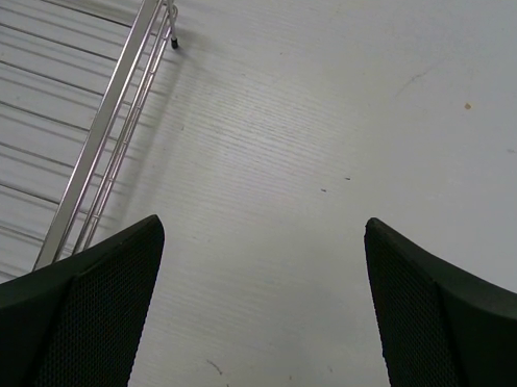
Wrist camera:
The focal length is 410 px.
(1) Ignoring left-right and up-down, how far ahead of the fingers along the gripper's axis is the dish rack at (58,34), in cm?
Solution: The dish rack is 23.9cm ahead.
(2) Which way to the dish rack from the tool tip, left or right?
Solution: That's left.
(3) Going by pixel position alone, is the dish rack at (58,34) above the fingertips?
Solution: Yes.
